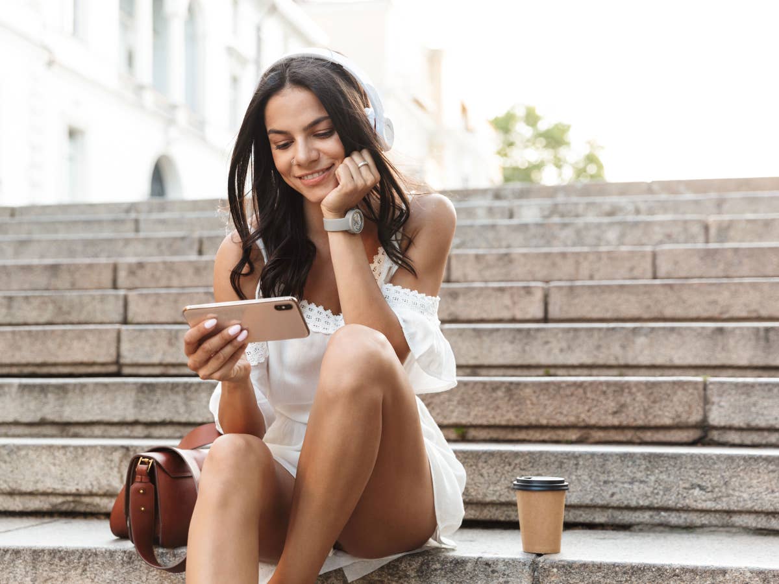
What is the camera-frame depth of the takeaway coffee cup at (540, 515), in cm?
225.2
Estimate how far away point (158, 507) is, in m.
2.277
